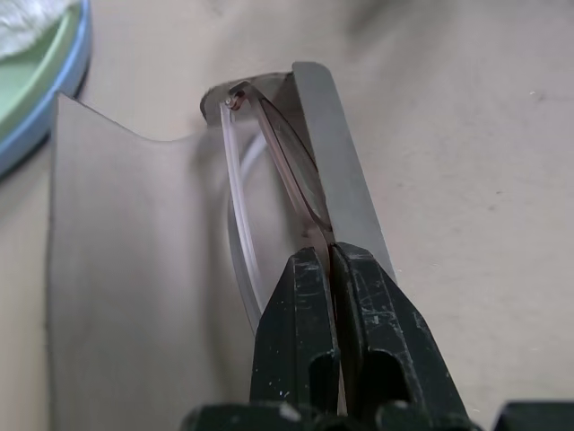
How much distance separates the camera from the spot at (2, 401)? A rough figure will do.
The estimated depth of the spot at (2, 401) from the camera is 14 centimeters.
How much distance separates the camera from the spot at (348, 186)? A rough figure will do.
The estimated depth of the spot at (348, 186) from the camera is 13 centimeters.
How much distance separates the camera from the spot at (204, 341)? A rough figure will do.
The estimated depth of the spot at (204, 341) from the camera is 14 centimeters.
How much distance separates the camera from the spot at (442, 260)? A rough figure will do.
The estimated depth of the spot at (442, 260) from the camera is 14 centimeters.
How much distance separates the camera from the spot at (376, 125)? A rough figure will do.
The estimated depth of the spot at (376, 125) from the camera is 16 centimeters.
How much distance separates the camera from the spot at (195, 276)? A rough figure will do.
The estimated depth of the spot at (195, 276) from the camera is 15 centimeters.
